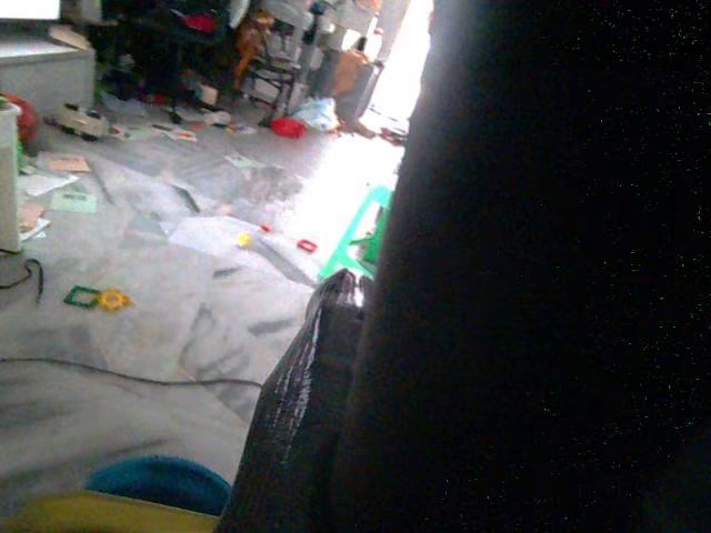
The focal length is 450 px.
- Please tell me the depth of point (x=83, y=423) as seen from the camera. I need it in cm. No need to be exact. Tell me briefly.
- 89 cm or so.
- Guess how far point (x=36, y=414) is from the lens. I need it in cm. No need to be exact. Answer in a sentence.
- I'd say 88 cm.
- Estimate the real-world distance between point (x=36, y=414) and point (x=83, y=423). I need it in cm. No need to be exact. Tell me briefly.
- 9 cm
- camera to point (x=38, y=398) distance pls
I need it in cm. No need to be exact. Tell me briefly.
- Around 90 cm.
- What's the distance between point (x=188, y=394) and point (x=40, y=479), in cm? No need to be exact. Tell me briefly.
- About 29 cm apart.
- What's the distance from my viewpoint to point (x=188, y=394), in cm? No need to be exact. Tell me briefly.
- 102 cm, roughly.
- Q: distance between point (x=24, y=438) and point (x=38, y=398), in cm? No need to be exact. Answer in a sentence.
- I get 8 cm.
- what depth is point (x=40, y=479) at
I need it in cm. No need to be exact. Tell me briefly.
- 81 cm, roughly.
